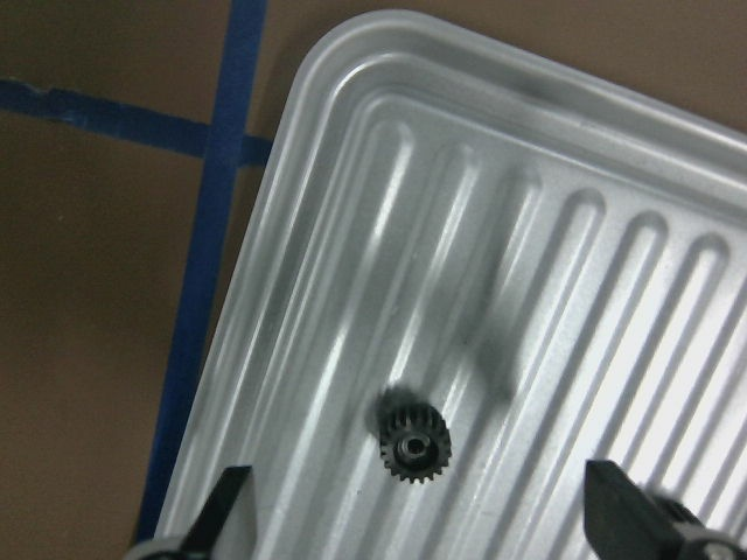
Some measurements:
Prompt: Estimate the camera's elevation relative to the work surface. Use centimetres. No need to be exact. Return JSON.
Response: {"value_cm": 16}

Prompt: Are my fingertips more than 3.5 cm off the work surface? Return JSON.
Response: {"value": false}

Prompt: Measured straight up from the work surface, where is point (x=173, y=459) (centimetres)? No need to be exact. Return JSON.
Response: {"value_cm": 0}

